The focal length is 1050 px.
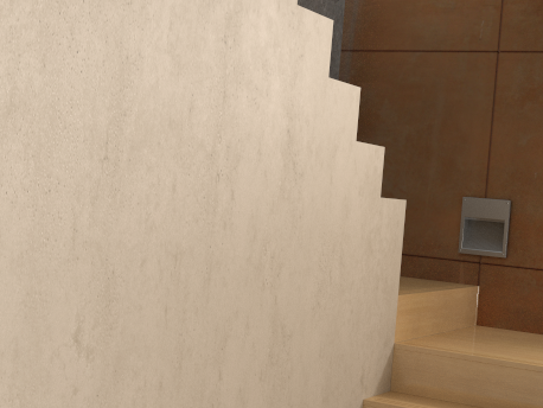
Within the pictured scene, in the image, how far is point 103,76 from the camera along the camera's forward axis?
232cm

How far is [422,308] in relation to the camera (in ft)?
13.8

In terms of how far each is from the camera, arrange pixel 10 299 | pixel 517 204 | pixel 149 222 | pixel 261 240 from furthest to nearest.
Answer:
1. pixel 517 204
2. pixel 261 240
3. pixel 149 222
4. pixel 10 299

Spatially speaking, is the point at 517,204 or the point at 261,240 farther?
the point at 517,204

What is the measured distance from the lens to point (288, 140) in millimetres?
3109

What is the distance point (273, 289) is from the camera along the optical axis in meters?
3.10

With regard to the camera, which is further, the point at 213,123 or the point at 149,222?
the point at 213,123

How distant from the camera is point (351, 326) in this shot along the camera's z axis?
362cm

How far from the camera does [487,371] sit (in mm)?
3806

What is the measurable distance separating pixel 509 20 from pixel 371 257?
5.50 feet

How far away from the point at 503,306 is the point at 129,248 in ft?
9.00

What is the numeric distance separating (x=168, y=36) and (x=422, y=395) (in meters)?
1.96

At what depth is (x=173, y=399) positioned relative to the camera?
8.77ft

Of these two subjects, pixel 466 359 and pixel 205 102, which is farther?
pixel 466 359

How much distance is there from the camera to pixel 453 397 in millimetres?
3861

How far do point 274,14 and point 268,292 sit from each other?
80cm

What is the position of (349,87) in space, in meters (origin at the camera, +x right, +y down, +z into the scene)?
(0.25, -0.38, 3.45)

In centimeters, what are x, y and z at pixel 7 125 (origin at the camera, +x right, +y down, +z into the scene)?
(-52, -16, 206)

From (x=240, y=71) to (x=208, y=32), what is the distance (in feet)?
0.62

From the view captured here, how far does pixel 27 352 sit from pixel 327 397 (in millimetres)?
1530

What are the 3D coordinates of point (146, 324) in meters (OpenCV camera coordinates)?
(-0.30, 0.29, 2.54)

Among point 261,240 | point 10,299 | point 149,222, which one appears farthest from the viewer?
point 261,240

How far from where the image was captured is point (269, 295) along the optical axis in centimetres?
308
